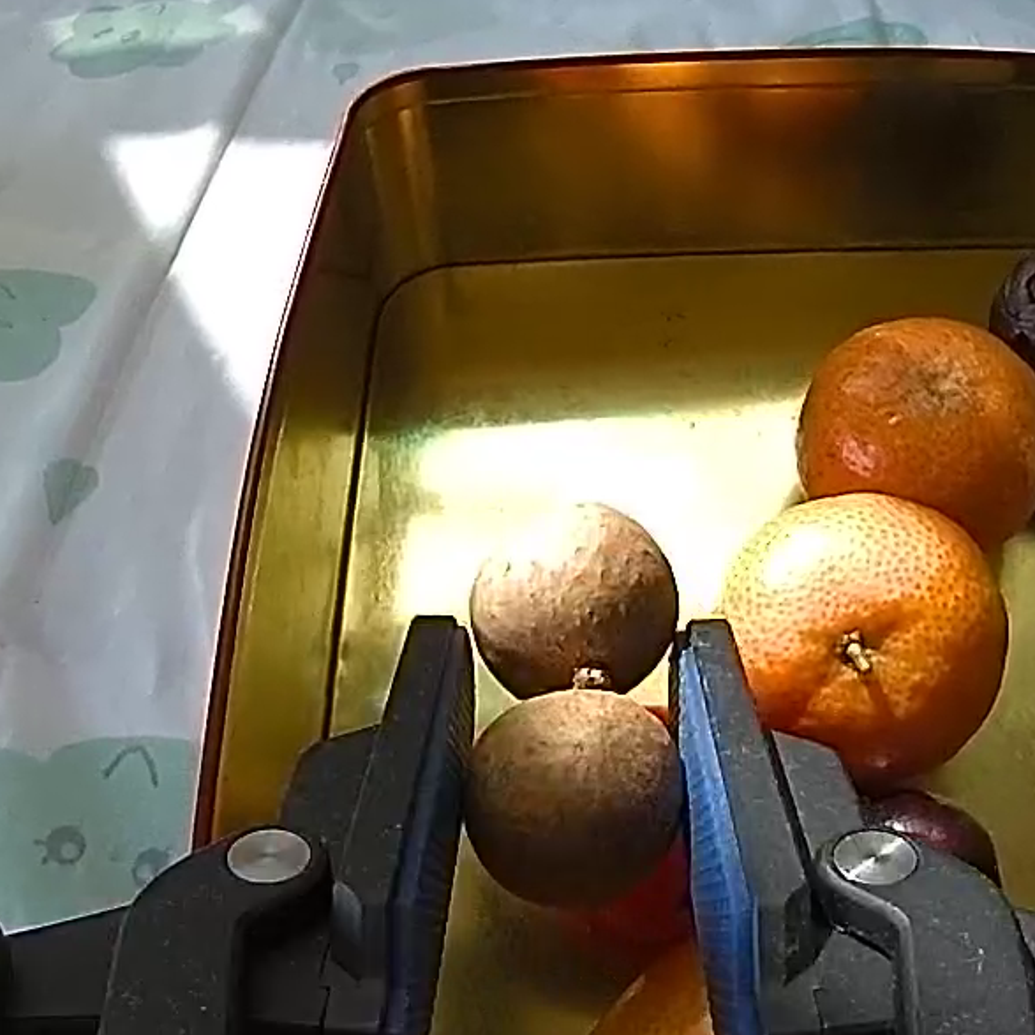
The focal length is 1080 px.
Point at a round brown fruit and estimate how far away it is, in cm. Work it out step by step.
Location: (573, 602)
Edges: (469, 605), (676, 593)
Apparent size = √((676 − 469)² + (605 − 593)²) = 207 px
Actual size ≈ 2.3 cm
Distance = focal length × actual size ÷ apparent size = 1080 × 2.3 ÷ 207 = 12.0 cm
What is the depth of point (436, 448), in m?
0.194
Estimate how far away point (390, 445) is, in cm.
19.4
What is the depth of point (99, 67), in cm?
29.4
